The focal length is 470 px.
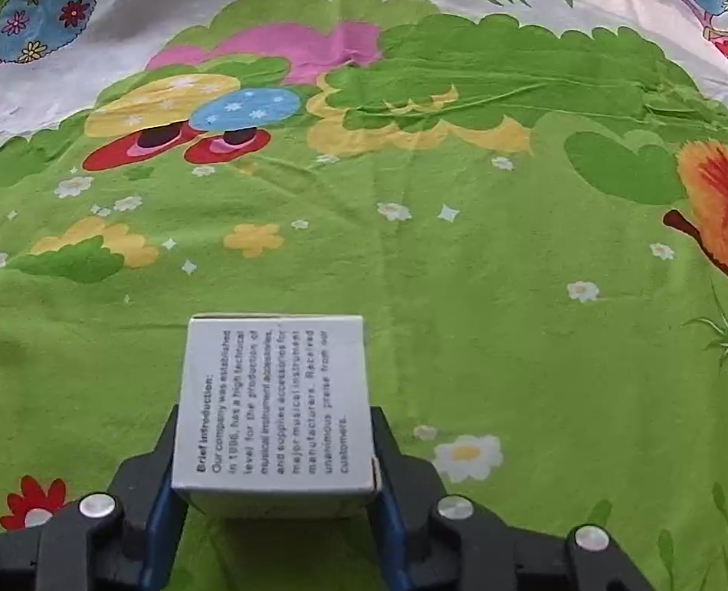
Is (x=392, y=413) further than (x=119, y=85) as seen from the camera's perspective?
No

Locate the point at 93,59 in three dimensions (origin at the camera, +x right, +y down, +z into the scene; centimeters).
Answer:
(-17.9, -16.7, 25.6)

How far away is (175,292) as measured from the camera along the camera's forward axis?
155mm

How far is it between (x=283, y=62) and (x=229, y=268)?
5.76 inches

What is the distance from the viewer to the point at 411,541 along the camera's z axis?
0.242ft

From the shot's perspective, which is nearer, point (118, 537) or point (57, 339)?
point (118, 537)

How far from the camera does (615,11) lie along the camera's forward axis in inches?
10.49

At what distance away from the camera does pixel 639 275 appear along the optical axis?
0.163m

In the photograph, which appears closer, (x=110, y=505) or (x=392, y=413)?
(x=110, y=505)

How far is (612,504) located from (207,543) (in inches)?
4.61

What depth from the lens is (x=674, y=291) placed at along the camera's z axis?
0.160 metres

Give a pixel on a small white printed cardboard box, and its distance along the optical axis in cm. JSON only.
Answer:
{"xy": [275, 408], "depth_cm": 9.2}

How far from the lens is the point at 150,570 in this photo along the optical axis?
0.208ft

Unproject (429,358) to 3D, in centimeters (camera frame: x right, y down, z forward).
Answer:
(2.0, 1.9, 14.3)

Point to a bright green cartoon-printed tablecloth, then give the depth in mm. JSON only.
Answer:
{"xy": [539, 340], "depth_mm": 147}

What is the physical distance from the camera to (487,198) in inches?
7.14

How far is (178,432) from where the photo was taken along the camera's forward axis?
0.282 feet

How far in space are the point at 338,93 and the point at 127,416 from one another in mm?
179

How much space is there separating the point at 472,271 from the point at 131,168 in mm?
157

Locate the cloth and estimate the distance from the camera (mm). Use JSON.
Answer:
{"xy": [348, 246], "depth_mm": 167}
